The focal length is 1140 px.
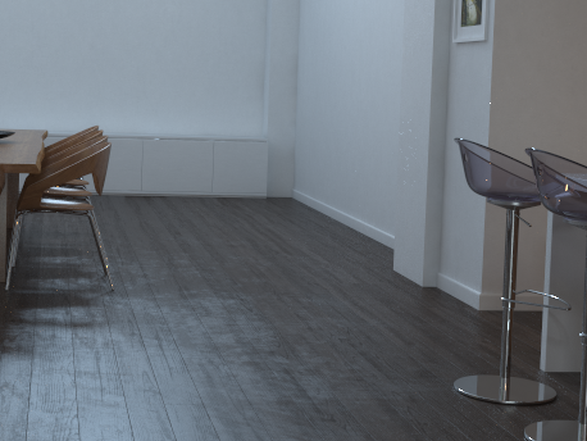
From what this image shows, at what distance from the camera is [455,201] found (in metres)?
6.81

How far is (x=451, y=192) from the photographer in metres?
6.88

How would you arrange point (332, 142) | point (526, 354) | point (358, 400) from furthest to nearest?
point (332, 142) > point (526, 354) > point (358, 400)

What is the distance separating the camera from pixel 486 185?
450 centimetres

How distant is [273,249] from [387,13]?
6.83 feet

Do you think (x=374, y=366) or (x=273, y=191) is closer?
(x=374, y=366)

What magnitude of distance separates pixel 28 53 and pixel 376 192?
4561mm

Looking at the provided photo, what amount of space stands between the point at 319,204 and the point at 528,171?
21.6ft

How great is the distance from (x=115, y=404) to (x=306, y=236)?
4976mm

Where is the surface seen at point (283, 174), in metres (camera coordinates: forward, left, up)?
(12.14, 0.11, 0.49)

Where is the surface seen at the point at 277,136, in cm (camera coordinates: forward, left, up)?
(1207, 17, 89)

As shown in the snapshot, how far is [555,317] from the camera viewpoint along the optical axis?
508 cm

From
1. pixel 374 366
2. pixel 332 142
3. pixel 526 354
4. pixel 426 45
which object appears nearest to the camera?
pixel 374 366

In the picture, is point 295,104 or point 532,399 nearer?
point 532,399

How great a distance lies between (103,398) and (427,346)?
177 cm

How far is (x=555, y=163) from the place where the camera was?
153 inches

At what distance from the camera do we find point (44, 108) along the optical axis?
465 inches

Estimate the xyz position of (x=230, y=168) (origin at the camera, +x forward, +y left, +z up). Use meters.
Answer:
(11.84, 0.66, 0.54)

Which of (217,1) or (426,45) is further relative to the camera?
(217,1)

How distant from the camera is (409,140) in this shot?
7.34 metres

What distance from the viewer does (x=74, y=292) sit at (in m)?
6.33

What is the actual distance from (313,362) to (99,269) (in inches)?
97.4

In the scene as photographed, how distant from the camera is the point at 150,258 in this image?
25.2 ft
